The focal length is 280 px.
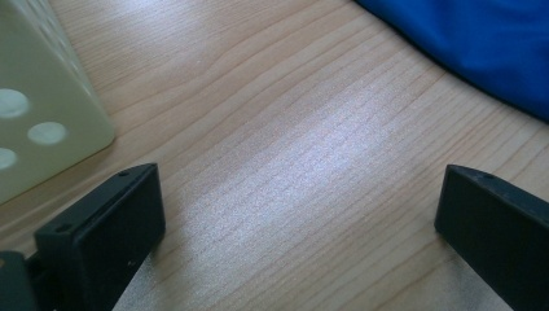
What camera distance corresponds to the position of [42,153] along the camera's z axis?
9.1 cm

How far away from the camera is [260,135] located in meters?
0.113

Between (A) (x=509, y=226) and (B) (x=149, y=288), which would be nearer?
(A) (x=509, y=226)

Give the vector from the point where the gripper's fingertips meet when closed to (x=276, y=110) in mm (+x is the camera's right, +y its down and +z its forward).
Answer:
(-9, -25, 6)

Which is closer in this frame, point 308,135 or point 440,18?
point 308,135

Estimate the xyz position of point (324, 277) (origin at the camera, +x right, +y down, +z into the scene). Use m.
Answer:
(0.016, 0.039, 0.089)

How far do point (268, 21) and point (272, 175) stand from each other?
3.37 inches

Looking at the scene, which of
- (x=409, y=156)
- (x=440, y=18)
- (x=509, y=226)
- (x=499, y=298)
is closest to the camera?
(x=509, y=226)

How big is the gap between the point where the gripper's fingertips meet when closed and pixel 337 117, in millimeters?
28

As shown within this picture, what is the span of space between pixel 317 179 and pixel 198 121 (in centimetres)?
5.4

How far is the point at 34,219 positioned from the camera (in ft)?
0.318

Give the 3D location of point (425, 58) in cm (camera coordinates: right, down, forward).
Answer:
(7.2, -4.5, 13.2)

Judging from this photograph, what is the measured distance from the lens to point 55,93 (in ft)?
0.263

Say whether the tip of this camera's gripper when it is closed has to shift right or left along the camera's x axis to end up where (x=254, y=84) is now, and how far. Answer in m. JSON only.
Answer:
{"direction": "left", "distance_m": 0.019}

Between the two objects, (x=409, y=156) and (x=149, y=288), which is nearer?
(x=149, y=288)

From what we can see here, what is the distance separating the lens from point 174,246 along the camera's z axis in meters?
0.093

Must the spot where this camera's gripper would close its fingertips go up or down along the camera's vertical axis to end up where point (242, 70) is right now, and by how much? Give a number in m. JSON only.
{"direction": "up", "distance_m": 0.045}

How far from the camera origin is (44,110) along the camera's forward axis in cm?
8.1

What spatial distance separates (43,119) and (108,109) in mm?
37

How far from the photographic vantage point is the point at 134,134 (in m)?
0.113

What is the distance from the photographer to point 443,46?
0.421 ft

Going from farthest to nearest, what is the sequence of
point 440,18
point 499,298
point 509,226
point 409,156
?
point 440,18 > point 409,156 > point 499,298 > point 509,226

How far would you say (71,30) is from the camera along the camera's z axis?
140 millimetres

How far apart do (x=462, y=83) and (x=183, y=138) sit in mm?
124

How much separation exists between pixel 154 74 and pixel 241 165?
0.062 m

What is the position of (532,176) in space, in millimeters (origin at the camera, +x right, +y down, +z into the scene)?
(98, 8, 105)

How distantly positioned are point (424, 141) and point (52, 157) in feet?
0.448
